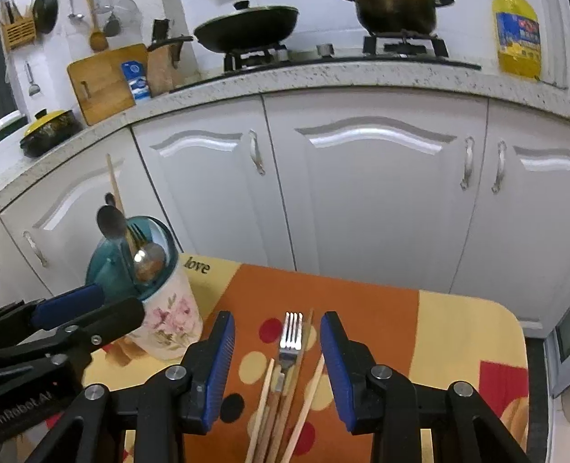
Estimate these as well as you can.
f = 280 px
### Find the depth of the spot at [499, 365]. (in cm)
21.4 centimetres

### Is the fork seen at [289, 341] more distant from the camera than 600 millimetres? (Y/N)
N

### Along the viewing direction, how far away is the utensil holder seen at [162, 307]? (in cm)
25.2 centimetres

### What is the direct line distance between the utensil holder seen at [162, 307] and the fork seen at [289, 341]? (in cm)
14.5 centimetres

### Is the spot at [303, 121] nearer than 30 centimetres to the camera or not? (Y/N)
N

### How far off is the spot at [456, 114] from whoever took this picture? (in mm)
398 millimetres

